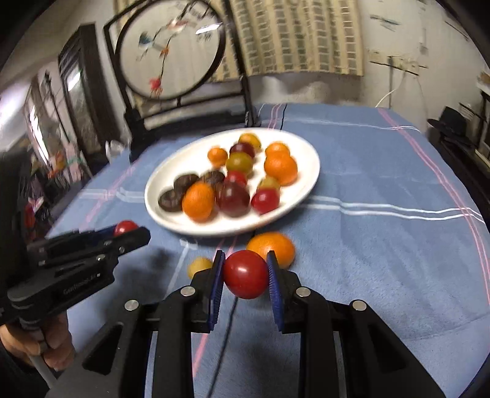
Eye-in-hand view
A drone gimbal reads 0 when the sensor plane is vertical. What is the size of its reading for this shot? 40 deg.
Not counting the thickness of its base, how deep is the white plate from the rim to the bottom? 3.2 centimeters.
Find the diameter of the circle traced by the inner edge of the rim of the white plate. 24.6 centimeters.
